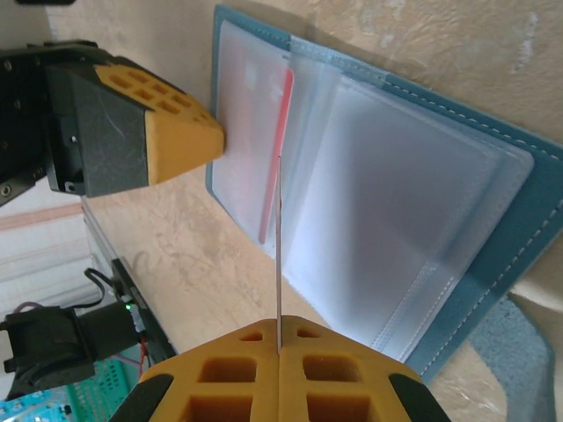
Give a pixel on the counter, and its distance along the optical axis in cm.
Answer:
[457,34], 8.9 cm

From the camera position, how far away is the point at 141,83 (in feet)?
0.546

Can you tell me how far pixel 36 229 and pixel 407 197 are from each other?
0.718m

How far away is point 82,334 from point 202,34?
1.228ft

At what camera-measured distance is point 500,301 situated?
0.319ft

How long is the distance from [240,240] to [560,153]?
158mm

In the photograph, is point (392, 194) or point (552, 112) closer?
point (552, 112)

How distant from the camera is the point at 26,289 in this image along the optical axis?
677mm

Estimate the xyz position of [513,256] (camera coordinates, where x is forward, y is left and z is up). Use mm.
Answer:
(91, -62, -13)

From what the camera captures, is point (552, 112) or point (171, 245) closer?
point (552, 112)

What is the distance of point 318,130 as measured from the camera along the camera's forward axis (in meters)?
0.136

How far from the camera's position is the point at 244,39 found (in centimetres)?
15.5

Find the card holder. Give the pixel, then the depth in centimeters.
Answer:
(493, 185), 9.2 centimeters

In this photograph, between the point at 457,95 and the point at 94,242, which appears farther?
the point at 94,242

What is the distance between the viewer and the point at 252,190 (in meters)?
0.176

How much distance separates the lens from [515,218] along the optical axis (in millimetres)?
89

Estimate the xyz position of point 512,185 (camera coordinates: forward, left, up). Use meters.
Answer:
(0.088, -0.060, 0.006)

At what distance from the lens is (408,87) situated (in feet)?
0.338

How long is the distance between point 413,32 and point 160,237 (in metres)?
0.286

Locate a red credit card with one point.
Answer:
(280,238)
